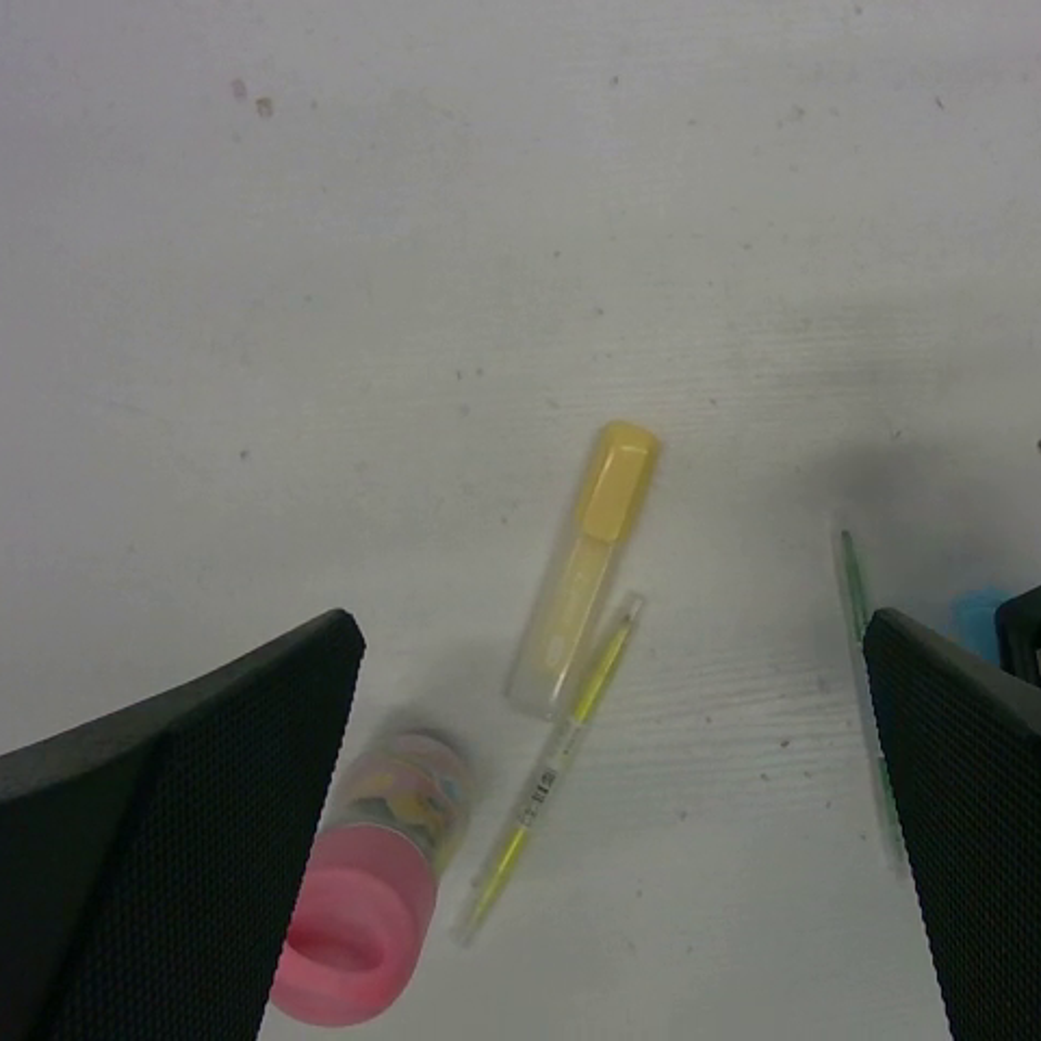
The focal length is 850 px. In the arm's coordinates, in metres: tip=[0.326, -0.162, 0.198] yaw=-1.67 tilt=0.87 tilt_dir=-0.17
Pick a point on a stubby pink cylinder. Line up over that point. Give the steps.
Stubby pink cylinder: pixel (365, 909)
Where the gripper would land: (581, 602)
Offset right in the image ≈ -0.055 m
Offset up in the image ≈ -0.069 m
Image right, in the arm's axes = (cos(yaw), sin(yaw)) = (cos(-1.67), sin(-1.67)) = (-0.099, -0.995)
Image up, in the arm's axes = (-sin(yaw), cos(yaw)) = (0.995, -0.099)
Move = offset right × image right + offset up × image up = -0.055 × (-0.099, -0.995) + (-0.069) × (0.995, -0.099) = (-0.063, 0.062) m
Goal = tip + move = (0.326, -0.162) + (-0.063, 0.062) = (0.263, -0.100) m
Length of the move = √((-0.063)² + 0.062²) = 0.088 m
Lined up before the move (within 0.02 m)? 0.088 ≥ 0.02, so no
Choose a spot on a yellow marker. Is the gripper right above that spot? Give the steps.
Yellow marker: pixel (584, 564)
Where the gripper would land: (581, 602)
Offset right in the image ≈ 0.001 m
Offset up in the image ≈ 0.014 m
Image right, in the arm's axes = (cos(yaw), sin(yaw)) = (cos(-1.67), sin(-1.67)) = (-0.099, -0.995)
Image up, in the arm's axes = (-sin(yaw), cos(yaw)) = (0.995, -0.099)
Move = offset right × image right + offset up × image up = 0.001 × (-0.099, -0.995) + 0.014 × (0.995, -0.099) = (0.014, -0.002) m
Goal = tip + move = (0.326, -0.162) + (0.014, -0.002) = (0.340, -0.164) m
Length of the move = √(0.014² + (-0.002)²) = 0.014 m
Lined up (within 0.02 m)? 0.014 < 0.02, so yes
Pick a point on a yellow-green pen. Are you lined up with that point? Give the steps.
Yellow-green pen: pixel (549, 764)
Where the gripper would land: (581, 602)
Offset right in the image ≈ -0.012 m
Offset up in the image ≈ -0.063 m
Image right, in the arm's axes = (cos(yaw), sin(yaw)) = (cos(-1.67), sin(-1.67)) = (-0.099, -0.995)
Image up, in the arm's axes = (-sin(yaw), cos(yaw)) = (0.995, -0.099)
Move = offset right × image right + offset up × image up = -0.012 × (-0.099, -0.995) + (-0.063) × (0.995, -0.099) = (-0.061, 0.018) m
Goal = tip + move = (0.326, -0.162) + (-0.061, 0.018) = (0.265, -0.144) m
Length of the move = √((-0.061)² + 0.018²) = 0.064 m
Lined up (within 0.02 m)? 0.064 ≥ 0.02, so no
